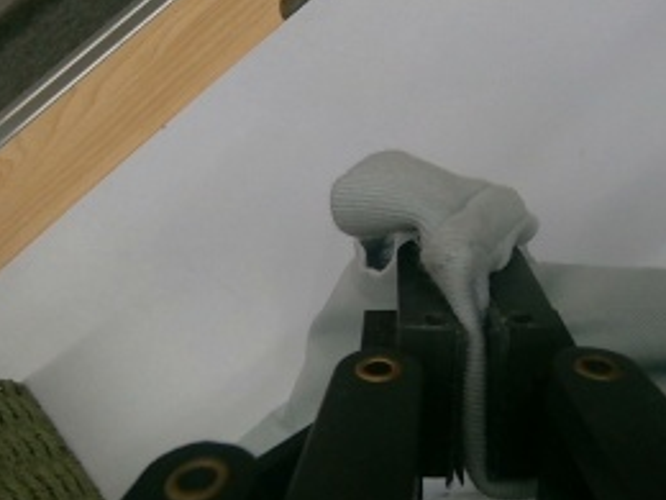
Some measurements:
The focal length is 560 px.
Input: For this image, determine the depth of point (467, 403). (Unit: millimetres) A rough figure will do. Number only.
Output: 84
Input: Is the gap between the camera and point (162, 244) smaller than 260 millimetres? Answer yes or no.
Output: No
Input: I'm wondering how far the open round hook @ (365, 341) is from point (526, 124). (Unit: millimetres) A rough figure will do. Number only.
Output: Not in frame
